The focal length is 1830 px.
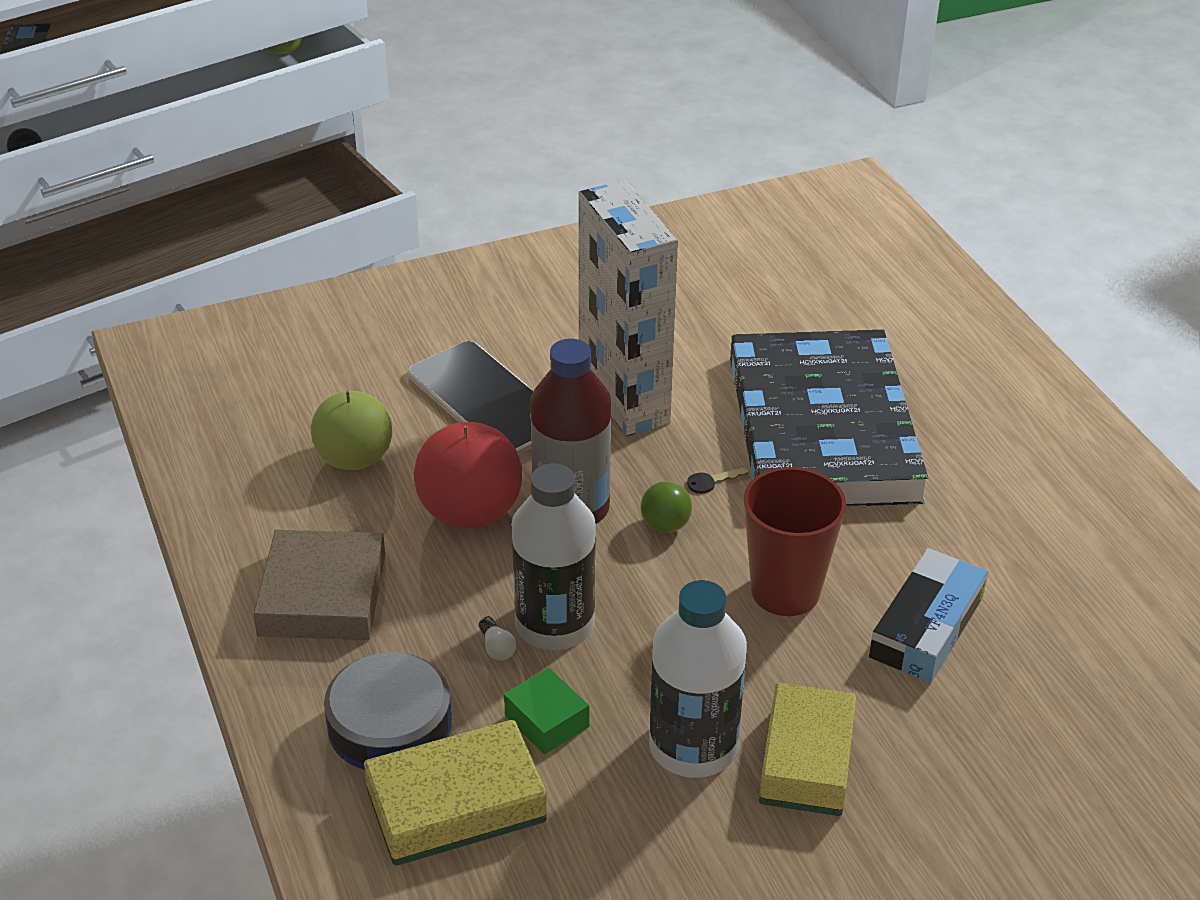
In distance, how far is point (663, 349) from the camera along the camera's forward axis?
145.5 cm

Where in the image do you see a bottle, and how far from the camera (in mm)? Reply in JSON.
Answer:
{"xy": [574, 423], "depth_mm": 1344}

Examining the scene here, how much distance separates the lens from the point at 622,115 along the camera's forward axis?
3.115 m

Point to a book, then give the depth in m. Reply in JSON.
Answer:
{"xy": [829, 412], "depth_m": 1.481}

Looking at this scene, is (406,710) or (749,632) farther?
(749,632)

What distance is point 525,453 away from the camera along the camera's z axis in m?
1.482

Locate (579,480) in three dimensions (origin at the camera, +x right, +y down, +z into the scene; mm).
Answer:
(-15, 23, 1380)

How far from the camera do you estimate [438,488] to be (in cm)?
136.9

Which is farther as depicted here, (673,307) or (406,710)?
(673,307)

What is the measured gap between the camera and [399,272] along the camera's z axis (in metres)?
1.671

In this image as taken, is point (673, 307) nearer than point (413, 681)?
No

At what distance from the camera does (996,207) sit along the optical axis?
2.909 metres

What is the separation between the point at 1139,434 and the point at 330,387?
2.209 ft

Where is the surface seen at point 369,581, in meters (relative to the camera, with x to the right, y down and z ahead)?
(-0.168, 0.096, 1.336)

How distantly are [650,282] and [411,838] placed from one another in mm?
474

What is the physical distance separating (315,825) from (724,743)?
0.275 m

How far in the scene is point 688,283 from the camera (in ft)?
5.449

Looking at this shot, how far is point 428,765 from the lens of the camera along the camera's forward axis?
1199 millimetres

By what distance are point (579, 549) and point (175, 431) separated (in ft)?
1.371
